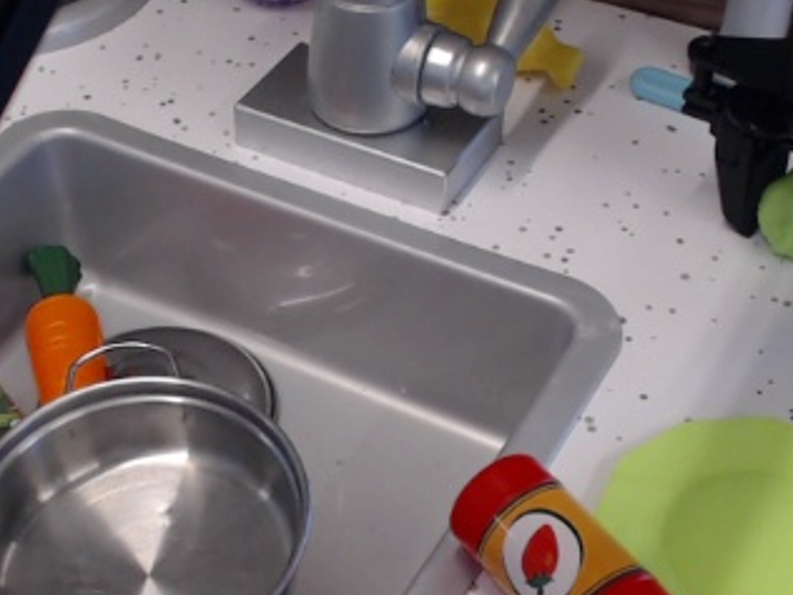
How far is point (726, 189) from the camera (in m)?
0.535
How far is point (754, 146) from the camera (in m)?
0.517
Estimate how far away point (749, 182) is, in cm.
53.0
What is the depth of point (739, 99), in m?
0.515
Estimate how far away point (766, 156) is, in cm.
53.5
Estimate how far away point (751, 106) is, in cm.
51.3
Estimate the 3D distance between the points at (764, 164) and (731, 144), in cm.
2.4
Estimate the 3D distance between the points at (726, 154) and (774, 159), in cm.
3.1
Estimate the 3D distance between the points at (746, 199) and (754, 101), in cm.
3.9
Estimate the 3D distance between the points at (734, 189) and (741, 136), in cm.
2.4
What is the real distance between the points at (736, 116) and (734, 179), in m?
0.026
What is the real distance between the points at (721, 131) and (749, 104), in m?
0.013
